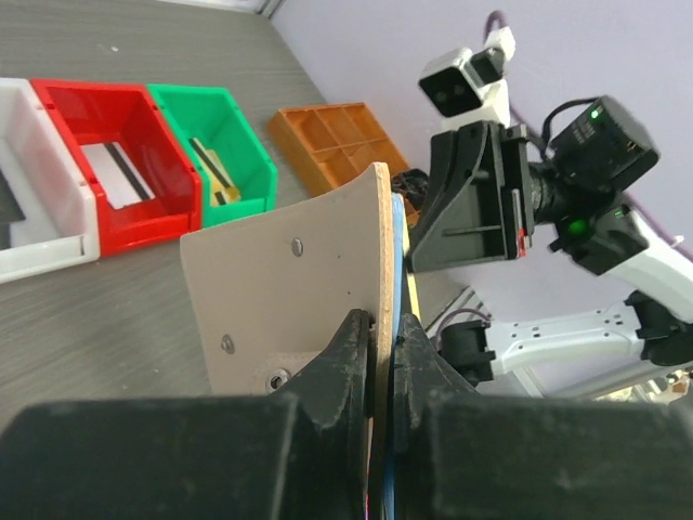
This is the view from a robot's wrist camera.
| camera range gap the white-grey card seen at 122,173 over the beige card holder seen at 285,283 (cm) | 40 |
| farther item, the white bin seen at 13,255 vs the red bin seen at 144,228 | red bin |
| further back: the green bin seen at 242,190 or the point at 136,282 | green bin seen at 242,190 |
